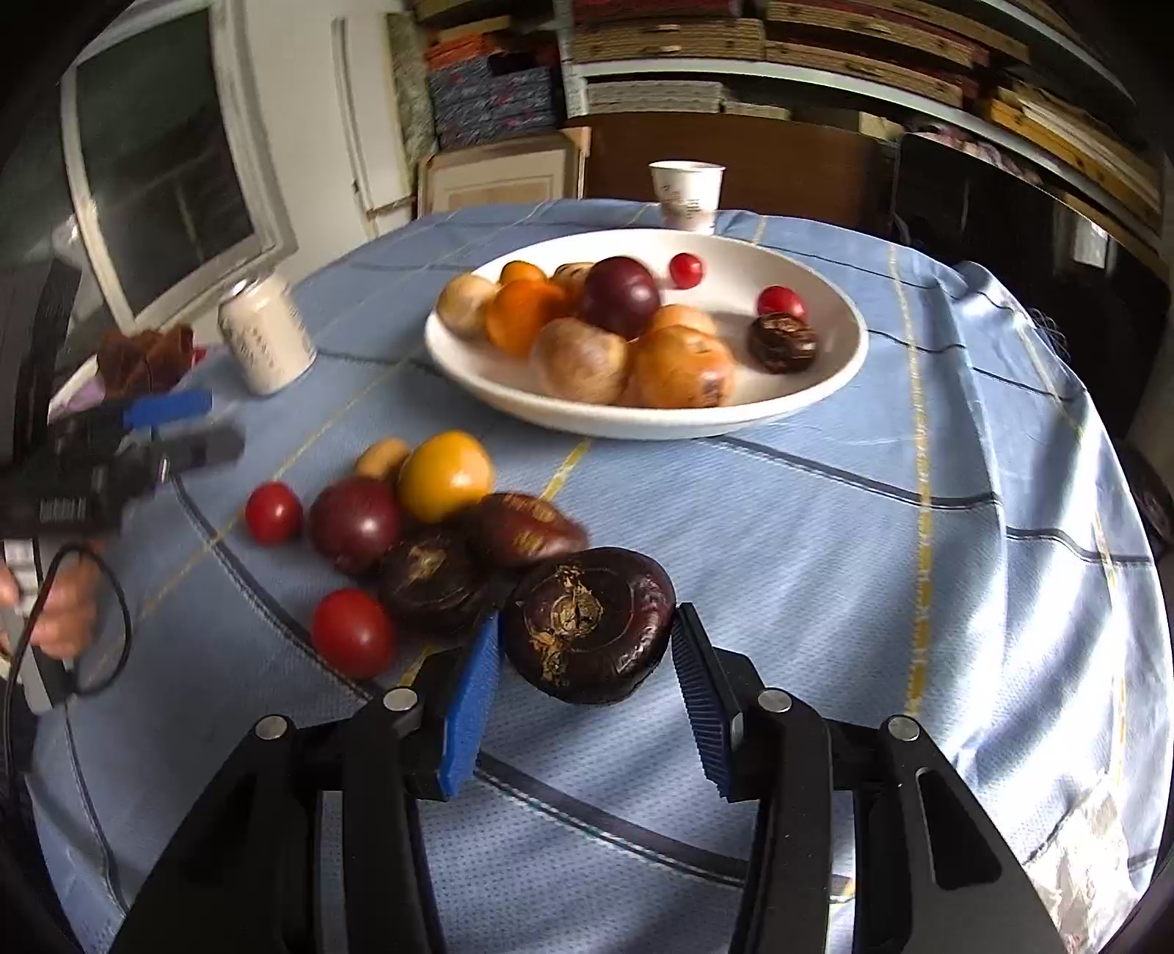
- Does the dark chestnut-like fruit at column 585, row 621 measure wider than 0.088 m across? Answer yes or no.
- no
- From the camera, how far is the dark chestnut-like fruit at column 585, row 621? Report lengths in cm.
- About 11.0 cm from the camera.
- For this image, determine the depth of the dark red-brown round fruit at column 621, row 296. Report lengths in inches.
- Its depth is about 7.3 in.
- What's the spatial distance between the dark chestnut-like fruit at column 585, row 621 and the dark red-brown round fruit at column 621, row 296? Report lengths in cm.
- They're about 14.2 cm apart.
